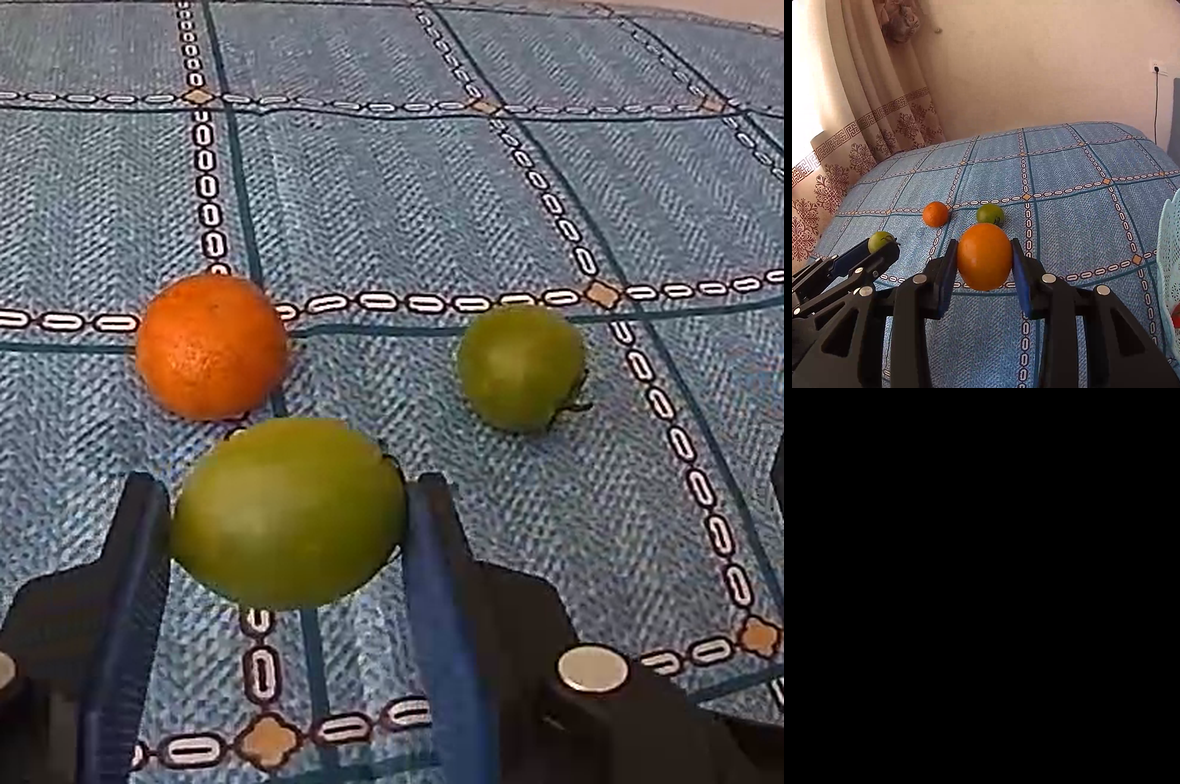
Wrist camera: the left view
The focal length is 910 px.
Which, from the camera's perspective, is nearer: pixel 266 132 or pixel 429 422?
pixel 429 422

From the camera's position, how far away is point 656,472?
25.4 cm

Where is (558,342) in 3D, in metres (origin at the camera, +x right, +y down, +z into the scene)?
(0.046, -0.013, 0.245)

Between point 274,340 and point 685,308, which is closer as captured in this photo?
point 274,340

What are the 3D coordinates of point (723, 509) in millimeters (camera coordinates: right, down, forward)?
(95, 35, 248)

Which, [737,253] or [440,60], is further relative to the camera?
[440,60]

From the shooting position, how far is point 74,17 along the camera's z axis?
400 mm

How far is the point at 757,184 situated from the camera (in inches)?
14.73

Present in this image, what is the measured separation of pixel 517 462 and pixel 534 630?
0.156 m

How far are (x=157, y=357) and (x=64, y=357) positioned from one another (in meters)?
0.039

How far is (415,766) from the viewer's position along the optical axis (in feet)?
0.598

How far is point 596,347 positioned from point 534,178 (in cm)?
9.4

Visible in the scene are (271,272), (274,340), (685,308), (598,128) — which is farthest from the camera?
(598,128)

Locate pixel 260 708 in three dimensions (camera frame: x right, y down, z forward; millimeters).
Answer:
(-27, 69, 186)

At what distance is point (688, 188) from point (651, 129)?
51 millimetres

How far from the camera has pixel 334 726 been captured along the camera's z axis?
0.611 feet

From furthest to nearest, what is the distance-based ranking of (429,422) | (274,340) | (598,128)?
(598,128) → (429,422) → (274,340)

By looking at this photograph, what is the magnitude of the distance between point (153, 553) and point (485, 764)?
0.051 m

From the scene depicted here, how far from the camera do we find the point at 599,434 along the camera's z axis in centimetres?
26.1

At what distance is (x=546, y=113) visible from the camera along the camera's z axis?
0.402m

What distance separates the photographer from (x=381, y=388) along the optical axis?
261 millimetres

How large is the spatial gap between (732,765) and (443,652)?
1.40 inches

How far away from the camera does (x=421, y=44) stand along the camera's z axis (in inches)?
17.19
